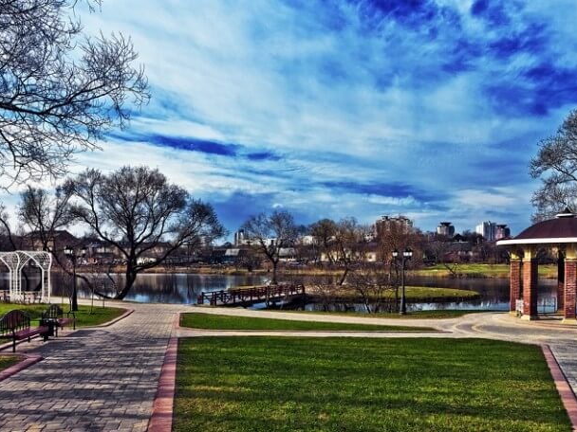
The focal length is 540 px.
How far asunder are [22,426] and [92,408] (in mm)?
921

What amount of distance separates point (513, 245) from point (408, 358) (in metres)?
10.5

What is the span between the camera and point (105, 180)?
3548 centimetres

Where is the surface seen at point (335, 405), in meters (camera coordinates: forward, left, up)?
(6.93, -0.61, -2.43)

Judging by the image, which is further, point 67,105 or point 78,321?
point 78,321

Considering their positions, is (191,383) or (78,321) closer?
(191,383)

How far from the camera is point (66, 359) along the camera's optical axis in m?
10.7

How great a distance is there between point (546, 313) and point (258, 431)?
19575 millimetres

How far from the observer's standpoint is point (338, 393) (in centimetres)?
754

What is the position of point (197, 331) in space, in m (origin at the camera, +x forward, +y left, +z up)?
(16.28, 2.71, -3.46)

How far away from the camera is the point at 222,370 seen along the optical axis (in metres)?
9.19

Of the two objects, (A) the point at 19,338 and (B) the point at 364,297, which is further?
(B) the point at 364,297

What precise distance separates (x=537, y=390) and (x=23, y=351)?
10.1 meters

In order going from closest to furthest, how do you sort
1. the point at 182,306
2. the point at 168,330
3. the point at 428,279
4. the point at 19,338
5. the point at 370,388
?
the point at 370,388 → the point at 19,338 → the point at 168,330 → the point at 182,306 → the point at 428,279

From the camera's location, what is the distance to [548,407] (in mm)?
6947

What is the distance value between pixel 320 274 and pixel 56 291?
29.4 meters

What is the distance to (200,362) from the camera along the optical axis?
396 inches

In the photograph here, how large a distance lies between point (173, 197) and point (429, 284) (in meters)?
30.2

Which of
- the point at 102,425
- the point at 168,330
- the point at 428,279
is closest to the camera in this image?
the point at 102,425

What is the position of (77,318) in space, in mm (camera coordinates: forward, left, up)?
(19946, 7704, -3762)

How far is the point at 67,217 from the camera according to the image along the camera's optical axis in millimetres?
38616

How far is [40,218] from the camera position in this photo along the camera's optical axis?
39.7 meters

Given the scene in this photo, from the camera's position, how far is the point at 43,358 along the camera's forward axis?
10.7 meters
